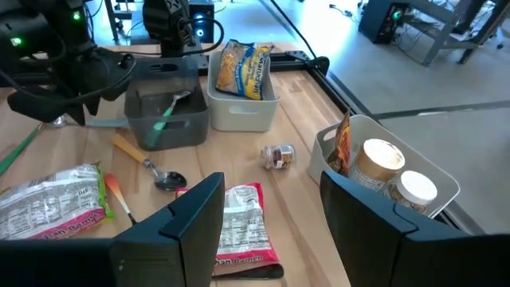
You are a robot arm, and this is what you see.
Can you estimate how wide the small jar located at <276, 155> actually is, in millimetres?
40

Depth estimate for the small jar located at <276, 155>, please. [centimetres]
44.4

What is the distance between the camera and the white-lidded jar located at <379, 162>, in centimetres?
34.5

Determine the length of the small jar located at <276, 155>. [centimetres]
5.9

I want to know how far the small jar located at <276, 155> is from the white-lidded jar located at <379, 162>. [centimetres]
16.3

